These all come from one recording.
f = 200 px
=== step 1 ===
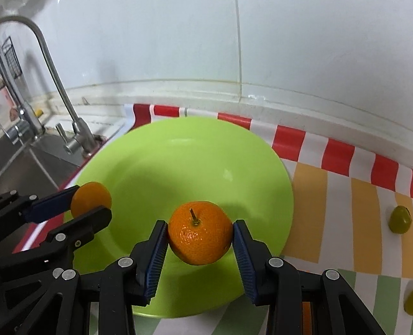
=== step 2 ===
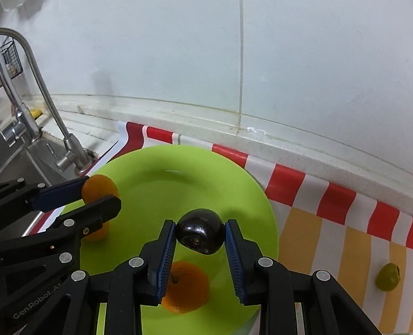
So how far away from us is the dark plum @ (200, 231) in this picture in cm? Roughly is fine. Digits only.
11
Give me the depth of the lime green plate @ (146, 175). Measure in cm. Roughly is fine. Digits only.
22
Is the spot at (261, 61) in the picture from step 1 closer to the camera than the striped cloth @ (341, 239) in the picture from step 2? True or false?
false
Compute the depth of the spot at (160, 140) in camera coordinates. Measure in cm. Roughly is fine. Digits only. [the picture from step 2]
25
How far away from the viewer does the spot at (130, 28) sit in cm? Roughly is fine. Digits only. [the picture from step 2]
17
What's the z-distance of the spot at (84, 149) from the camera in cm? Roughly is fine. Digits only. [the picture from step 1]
27
